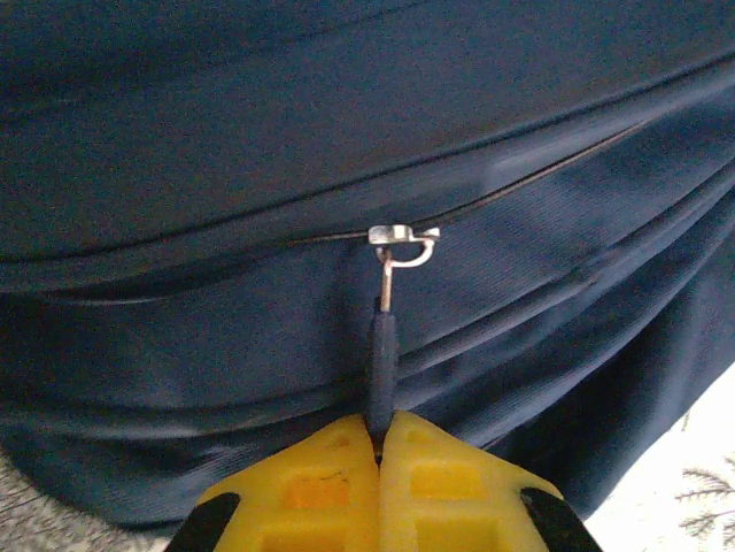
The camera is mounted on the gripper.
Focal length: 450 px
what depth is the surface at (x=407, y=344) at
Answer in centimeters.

Around 11cm

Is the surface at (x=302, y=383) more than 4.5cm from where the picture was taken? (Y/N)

Y

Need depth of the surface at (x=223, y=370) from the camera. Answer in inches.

Around 4in

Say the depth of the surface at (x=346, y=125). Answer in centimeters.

Around 9cm

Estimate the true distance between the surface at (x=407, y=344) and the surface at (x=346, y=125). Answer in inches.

Around 2in

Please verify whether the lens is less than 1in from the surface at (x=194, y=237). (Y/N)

N

